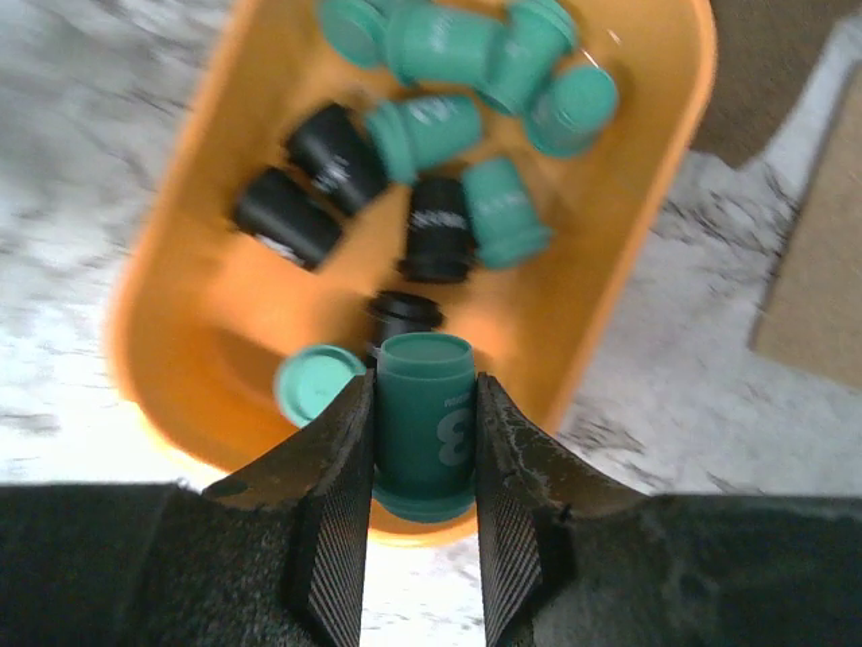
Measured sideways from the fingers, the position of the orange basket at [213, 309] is 9.4 centimeters to the left.
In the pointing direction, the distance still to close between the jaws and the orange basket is 7.7 centimeters.
